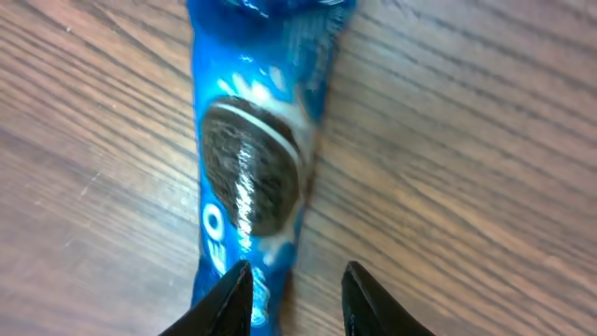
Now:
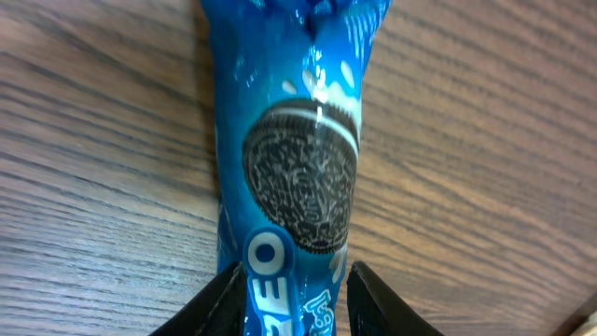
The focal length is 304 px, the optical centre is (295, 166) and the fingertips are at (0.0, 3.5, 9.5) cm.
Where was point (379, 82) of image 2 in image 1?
[375, 83]
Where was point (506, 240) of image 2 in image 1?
[534, 291]
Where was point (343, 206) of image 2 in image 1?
[270, 199]
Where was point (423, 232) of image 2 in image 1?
[416, 250]
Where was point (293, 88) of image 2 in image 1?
[227, 86]
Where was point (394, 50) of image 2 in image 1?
[398, 51]
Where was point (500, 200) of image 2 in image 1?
[532, 243]
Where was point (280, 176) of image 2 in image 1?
[216, 160]
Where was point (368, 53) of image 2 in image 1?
[313, 58]
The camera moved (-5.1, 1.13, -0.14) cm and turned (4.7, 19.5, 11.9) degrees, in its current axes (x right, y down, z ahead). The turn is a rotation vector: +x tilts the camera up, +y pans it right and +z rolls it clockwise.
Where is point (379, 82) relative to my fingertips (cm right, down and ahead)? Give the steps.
Same point in image 1: (375, 83)
Lens distortion: small
With the camera's turn undone = (375, 83) rotated by (-4.7, -19.5, -11.9) degrees = (254, 107)
Parallax in x = 254 − 379 = -125 px
Pixels from centre = 254 − 295 = -41 px
Depth = (focal length × move right − pixels from centre × move ahead) / parallax = (304 × (-5.1) − (-41) × (-0.14)) / (-125) = (-1550.4 − 5.74) / (-125) = -1556.14 / (-125) = 12.4 cm
Right of the camera = (x − centre x) × depth / focal length = (379 − 295) × 12.4 / 304 = 3.4 cm
Down from the camera = (y − centre y) × depth / focal length = (82 − 166) × 12.4 / 304 = -3.4 cm
From the fingertips = (right, down, depth) − fingertips = (3.4, -3.4, 12.4) − (0.0, 3.5, 9.5) = (3.4, -6.9, 2.9) cm
Is that point where the fingertips would close? no
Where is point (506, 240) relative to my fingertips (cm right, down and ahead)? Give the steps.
Same point in image 1: (534, 291)
Lens distortion: small
With the camera's turn undone = (534, 291) rotated by (-4.7, -19.5, -11.9) degrees = (421, 260)
Parallax in x = 421 − 506 = -85 px
Pixels from centre = 421 − 295 = 126 px
Depth = (focal length × move right − pixels from centre × move ahead) / parallax = (304 × (-5.1) − 126 × (-0.14)) / (-85) = (-1550.4 − (-17.64)) / (-85) = -1532.76 / (-85) = 18.0 cm
Right of the camera ≈ 12.7 cm
Down from the camera ≈ 4.4 cm
From the fingertips = (right, down, depth) − fingertips = (12.7, 4.4, 18.0) − (0.0, 3.5, 9.5) = (12.7, 0.9, 8.5) cm
Is that point where the fingertips would close? no
